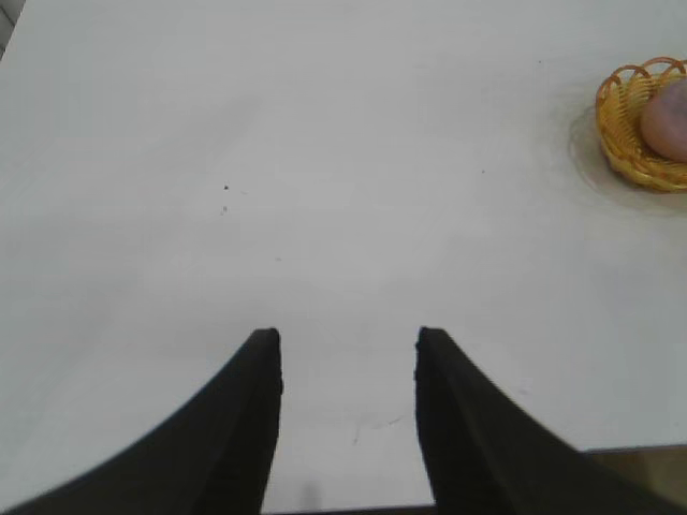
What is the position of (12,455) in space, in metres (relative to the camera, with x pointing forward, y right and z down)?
(0.301, -0.182, 0.114)

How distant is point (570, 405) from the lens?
0.33m

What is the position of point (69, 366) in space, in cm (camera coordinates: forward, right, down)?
(32.7, -16.5, 7.2)

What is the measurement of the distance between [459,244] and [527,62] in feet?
0.65

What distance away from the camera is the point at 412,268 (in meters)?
0.37

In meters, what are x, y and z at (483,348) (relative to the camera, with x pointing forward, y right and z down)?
(0.343, 0.082, 0.065)

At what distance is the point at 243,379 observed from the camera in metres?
0.10

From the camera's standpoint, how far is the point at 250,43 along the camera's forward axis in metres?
0.48

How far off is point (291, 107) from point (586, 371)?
11.20 inches

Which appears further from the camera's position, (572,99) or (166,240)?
(572,99)

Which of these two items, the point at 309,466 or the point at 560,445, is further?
the point at 309,466

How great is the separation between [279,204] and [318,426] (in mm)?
156

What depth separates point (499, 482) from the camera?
67mm

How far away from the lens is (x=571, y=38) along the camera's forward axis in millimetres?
498

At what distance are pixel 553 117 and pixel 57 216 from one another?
1.237 ft

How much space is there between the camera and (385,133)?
0.43 metres

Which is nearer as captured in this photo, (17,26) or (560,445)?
(560,445)

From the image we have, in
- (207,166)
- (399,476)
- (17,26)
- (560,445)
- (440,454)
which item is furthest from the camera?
(17,26)

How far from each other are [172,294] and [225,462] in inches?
11.65

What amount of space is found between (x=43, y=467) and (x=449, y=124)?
35.1 centimetres

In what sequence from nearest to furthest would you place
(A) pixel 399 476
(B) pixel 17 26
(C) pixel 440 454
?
1. (C) pixel 440 454
2. (A) pixel 399 476
3. (B) pixel 17 26

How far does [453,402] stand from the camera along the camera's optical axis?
90 millimetres

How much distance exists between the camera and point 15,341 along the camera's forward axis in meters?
0.33
